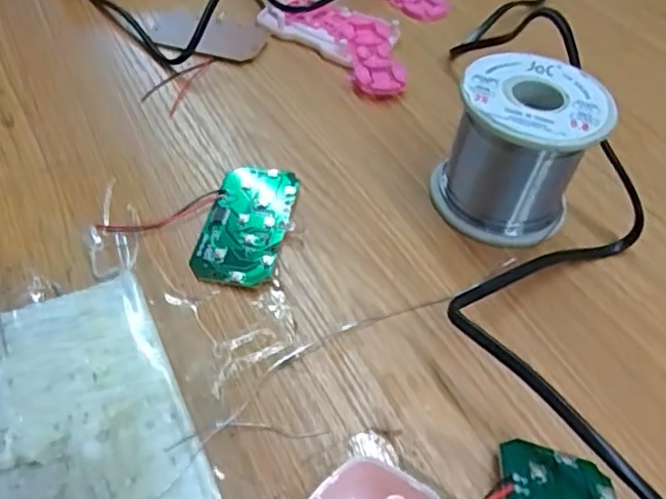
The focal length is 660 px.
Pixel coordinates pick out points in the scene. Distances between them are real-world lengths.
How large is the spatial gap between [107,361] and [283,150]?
14.7 centimetres

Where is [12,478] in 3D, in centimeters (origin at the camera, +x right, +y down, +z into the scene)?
(-10.8, 7.7, 21.4)

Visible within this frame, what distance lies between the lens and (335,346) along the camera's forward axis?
0.889 ft

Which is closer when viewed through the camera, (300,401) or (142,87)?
(300,401)

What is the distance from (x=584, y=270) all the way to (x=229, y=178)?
168 millimetres

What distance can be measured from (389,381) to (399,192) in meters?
0.108

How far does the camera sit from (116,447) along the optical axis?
22.5 cm

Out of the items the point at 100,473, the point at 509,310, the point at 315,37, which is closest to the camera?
the point at 100,473

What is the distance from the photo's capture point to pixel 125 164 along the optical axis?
1.057 feet

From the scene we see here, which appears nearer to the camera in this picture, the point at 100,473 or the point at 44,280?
the point at 100,473

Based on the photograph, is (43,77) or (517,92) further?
(43,77)

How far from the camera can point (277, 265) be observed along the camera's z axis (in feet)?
0.961

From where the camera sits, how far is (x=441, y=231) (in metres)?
0.320

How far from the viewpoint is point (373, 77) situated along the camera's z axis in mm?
384

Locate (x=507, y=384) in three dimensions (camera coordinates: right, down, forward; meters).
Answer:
(0.065, 0.051, 0.265)

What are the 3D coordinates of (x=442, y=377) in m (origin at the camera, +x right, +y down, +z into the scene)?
(0.041, 0.049, 0.266)

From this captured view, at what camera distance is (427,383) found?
262 mm

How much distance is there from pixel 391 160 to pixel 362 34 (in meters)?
0.109

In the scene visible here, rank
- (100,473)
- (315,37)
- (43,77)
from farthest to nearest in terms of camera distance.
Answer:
1. (315,37)
2. (43,77)
3. (100,473)

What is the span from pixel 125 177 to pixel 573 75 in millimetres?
215

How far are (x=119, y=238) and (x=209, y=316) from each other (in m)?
0.059

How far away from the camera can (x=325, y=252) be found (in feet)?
0.980

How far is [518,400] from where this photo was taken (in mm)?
260
